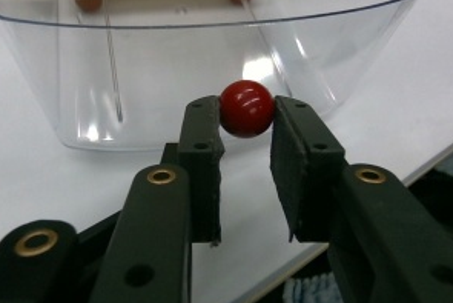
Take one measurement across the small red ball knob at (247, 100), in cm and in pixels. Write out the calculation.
Physical span ≈ 1.8 cm
Endpoints: (247, 80), (247, 137)
Span in the image = 137 - 80 = 57 px
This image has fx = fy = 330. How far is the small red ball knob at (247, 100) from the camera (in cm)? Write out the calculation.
Distance from the camera = focal length * physical span / span in the image = 330 * 1.8 / 57 = 10.4 cm
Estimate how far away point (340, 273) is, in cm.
7.6
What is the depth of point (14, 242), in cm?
5.8
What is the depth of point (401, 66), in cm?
19.6
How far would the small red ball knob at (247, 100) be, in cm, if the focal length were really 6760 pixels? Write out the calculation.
Distance from the camera = focal length * physical span / span in the image = 6760 * 1.8 / 57 = 213.5 cm
